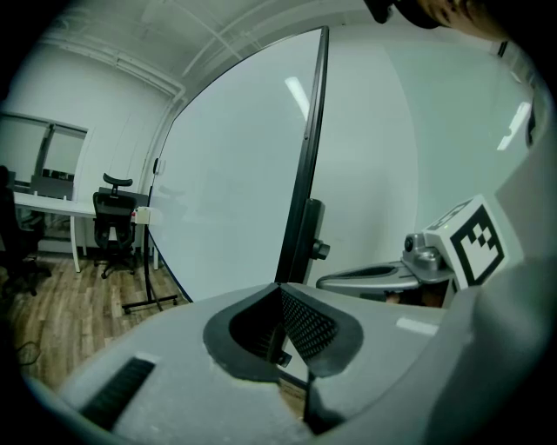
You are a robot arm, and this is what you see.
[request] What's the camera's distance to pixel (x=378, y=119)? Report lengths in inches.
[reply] I'd say 18.8 inches.
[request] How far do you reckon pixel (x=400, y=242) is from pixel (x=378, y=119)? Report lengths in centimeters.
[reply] roughly 61.4 centimeters
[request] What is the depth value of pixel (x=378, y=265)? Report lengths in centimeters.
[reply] Maybe 16.2 centimeters.
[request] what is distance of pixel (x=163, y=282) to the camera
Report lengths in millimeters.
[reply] It's about 1245 millimeters away.
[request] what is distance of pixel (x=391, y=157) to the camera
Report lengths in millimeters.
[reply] About 454 millimeters from the camera.
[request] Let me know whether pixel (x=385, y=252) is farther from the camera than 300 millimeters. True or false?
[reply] true
